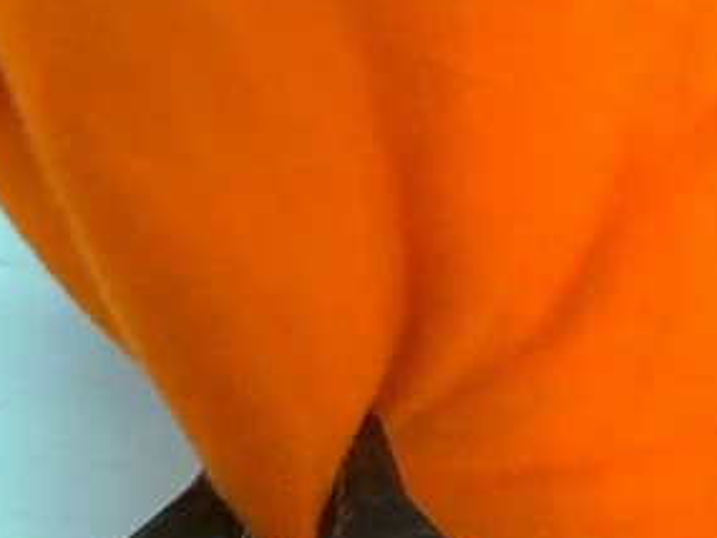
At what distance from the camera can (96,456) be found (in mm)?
194

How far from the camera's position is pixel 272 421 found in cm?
11.1

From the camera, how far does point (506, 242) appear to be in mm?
162

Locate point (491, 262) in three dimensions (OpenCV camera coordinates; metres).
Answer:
(0.022, -0.001, 0.161)

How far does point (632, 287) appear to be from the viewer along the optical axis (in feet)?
0.59

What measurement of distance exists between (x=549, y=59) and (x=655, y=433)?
7.6 centimetres

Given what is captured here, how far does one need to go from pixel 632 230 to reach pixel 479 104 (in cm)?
4.0

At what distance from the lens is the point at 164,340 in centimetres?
11.7

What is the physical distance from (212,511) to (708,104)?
118mm

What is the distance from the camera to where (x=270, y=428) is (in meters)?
0.11

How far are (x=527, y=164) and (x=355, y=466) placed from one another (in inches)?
2.67

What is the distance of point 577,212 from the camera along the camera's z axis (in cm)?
16.9

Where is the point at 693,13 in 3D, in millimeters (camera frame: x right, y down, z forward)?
(56, -42, 167)

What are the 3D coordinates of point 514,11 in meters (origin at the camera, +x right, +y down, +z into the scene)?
(0.024, -0.040, 0.157)

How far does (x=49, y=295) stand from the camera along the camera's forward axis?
18.9 cm

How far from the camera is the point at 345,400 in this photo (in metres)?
0.12

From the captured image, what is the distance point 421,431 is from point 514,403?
1.8cm
